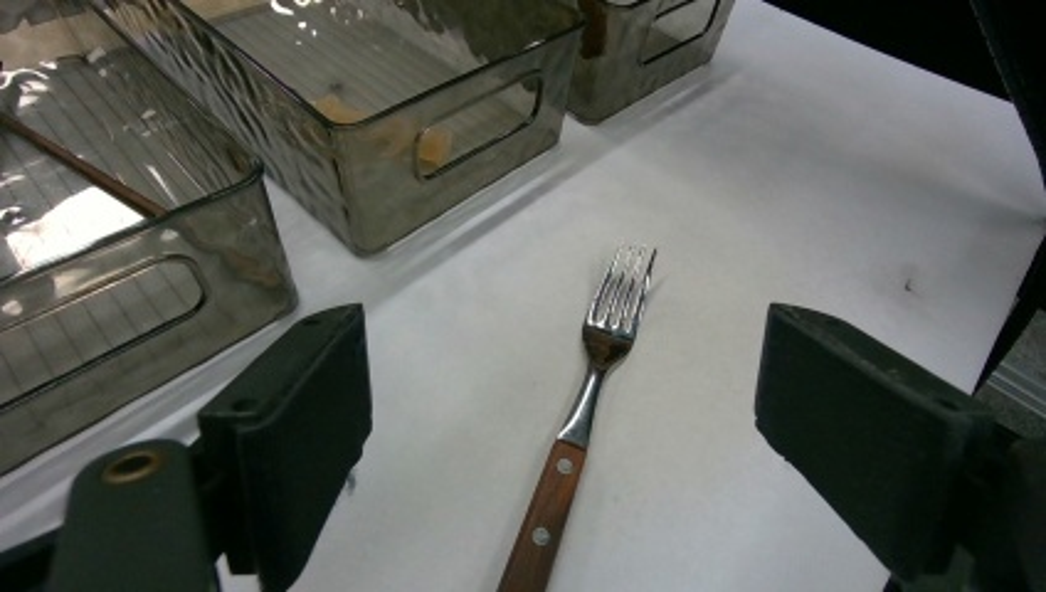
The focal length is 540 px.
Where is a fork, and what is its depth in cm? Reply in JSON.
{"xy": [620, 302], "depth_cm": 26.0}
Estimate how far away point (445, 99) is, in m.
0.227
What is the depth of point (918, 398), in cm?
6.6
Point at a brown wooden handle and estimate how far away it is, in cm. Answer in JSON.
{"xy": [529, 568], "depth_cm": 17.8}
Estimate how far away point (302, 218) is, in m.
0.272
